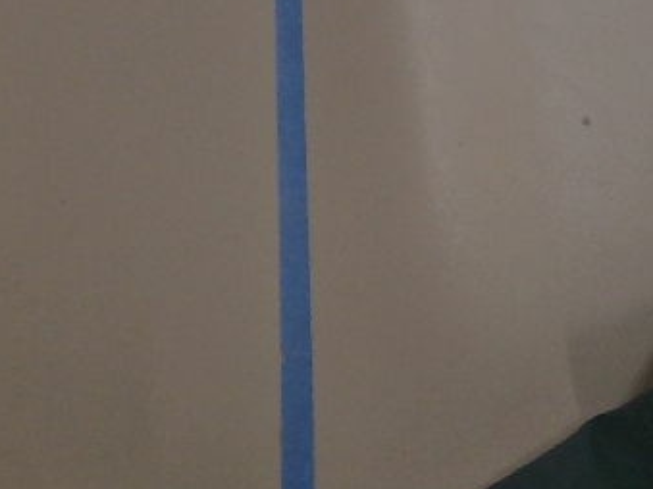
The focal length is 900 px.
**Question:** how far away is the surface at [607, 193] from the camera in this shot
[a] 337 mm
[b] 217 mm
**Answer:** a

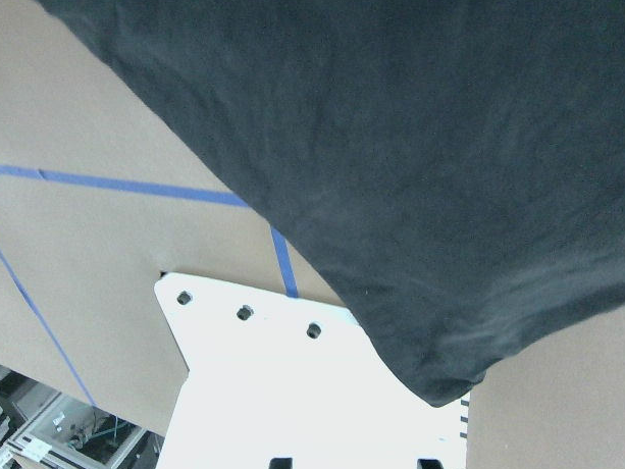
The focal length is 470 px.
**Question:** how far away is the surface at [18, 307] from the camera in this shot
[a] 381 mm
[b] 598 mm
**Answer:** b

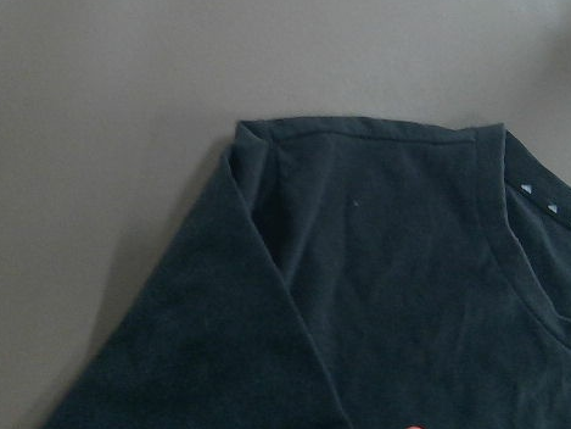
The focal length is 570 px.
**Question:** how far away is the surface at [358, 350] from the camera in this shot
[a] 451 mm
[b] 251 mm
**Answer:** b

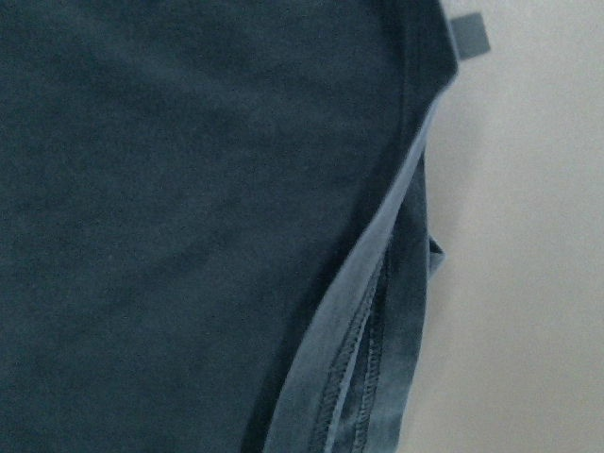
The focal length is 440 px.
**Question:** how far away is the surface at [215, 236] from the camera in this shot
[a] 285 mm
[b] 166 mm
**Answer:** b

